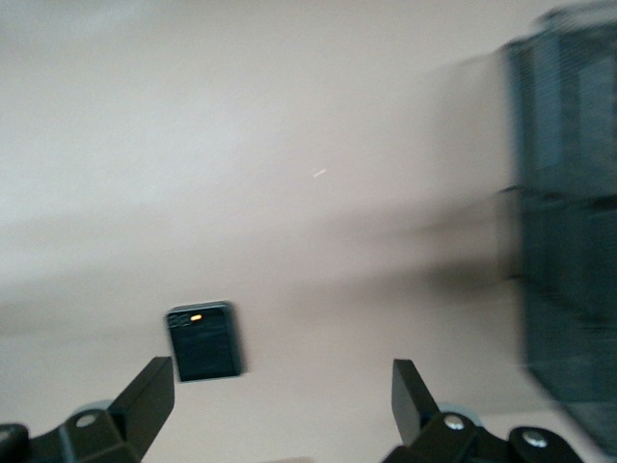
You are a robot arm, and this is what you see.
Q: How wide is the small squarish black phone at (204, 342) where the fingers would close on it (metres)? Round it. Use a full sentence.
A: From the image, the width of the small squarish black phone at (204, 342) is estimated at 0.08 metres.
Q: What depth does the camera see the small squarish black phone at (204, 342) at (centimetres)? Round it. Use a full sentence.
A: Measured from the camera, the small squarish black phone at (204, 342) is 41 centimetres away.
